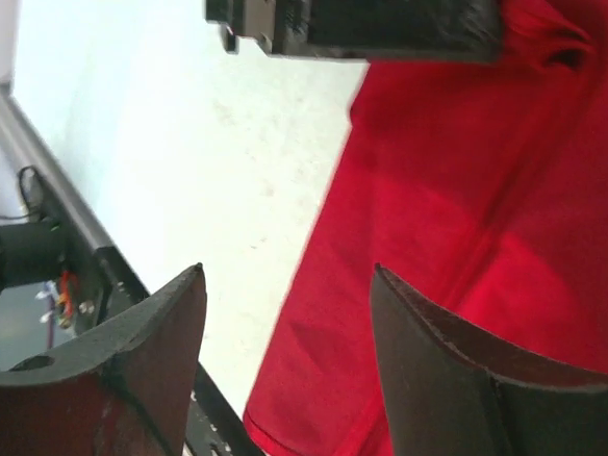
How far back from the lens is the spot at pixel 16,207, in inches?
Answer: 22.6in
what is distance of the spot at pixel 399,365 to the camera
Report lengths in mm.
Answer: 109mm
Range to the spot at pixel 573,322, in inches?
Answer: 6.3in
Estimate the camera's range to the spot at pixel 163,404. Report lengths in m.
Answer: 0.096m
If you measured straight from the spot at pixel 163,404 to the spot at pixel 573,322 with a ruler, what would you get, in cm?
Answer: 14.2cm
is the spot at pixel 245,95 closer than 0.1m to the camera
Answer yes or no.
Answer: no
